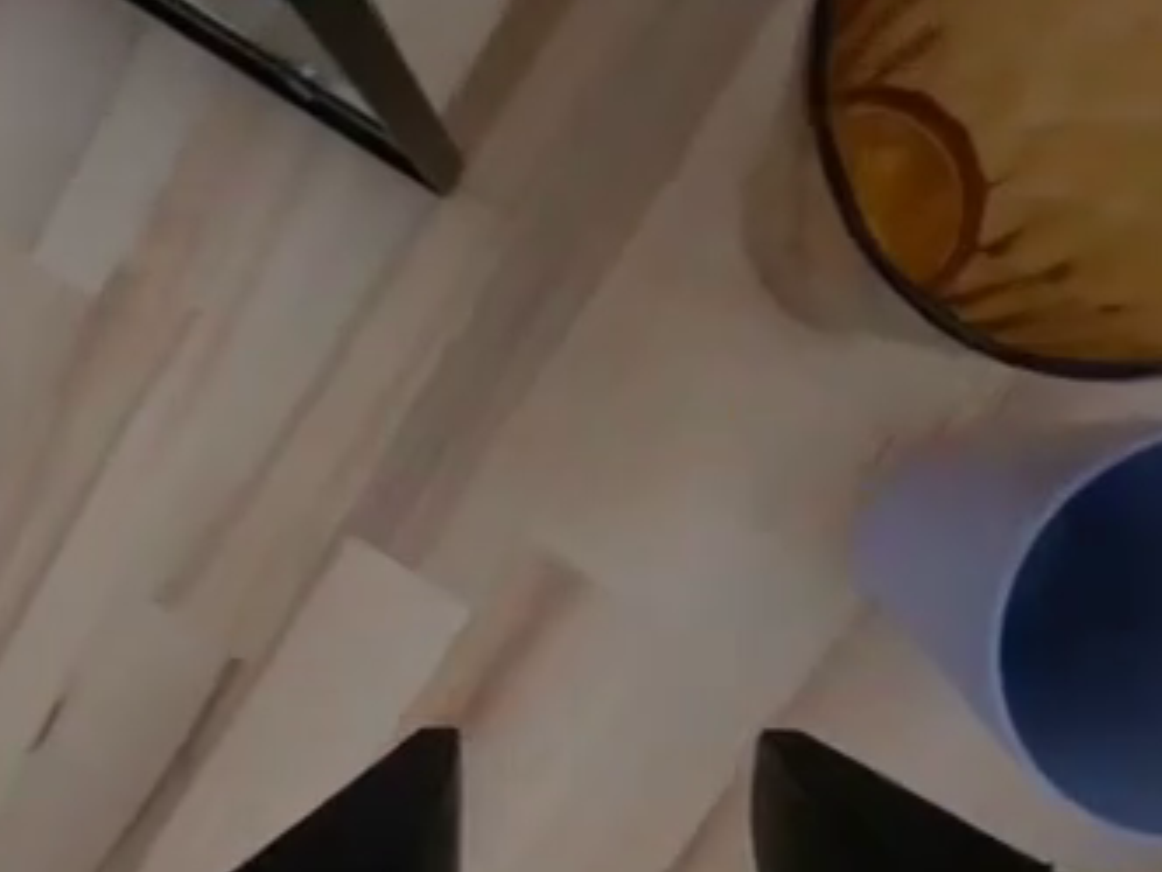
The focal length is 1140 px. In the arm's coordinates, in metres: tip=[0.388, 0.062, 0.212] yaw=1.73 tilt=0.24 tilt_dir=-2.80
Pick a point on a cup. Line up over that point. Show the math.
Cup: at (1153, 576)
Where the gripper would land: (591, 579)
Offset right in the image ≈ 0.138 m
Offset up in the image ≈ 0.004 m
Image right, in the arm's axes = (cos(yaw), sin(yaw)) = (cos(1.73), sin(1.73)) = (-0.159, 0.987)
Image up, in the arm's axes = (-sin(yaw), cos(yaw)) = (-0.987, -0.159)
Move = offset right · image right + offset up · image up = 0.138 · (-0.159, 0.987) + 0.004 · (-0.987, -0.159) = (-0.026, 0.136) m
New position = tip + move = (0.388, 0.062) + (-0.026, 0.136) = (0.362, 0.198) m
Length of the move = √((-0.026)² + 0.136²) = 0.138 m
Already lined up (within 0.02 m)? 0.138 ≥ 0.02, so no
